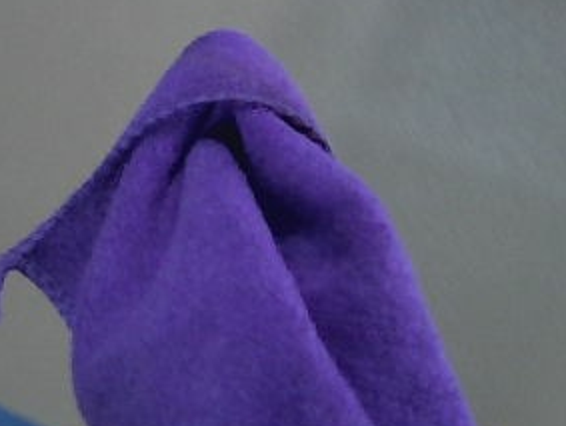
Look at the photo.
[request] For this image, determine the depth of the surface at 453,121. Use centimetres.
[reply] About 39.8 cm.
[request] For this image, determine the depth of the surface at 545,53. Use centimetres.
[reply] About 40.4 cm.
[request] For this image, determine the depth of the surface at 19,143. Use centimetres.
[reply] About 40.6 cm.
[request] For this image, determine the depth of the surface at 519,269. Use centimetres.
[reply] About 38.1 cm.
[request] For this image, determine the depth of the surface at 91,67. Use centimetres.
[reply] About 41.4 cm.
[request] For this image, determine the depth of the surface at 415,109. Use centimetres.
[reply] About 40.1 cm.
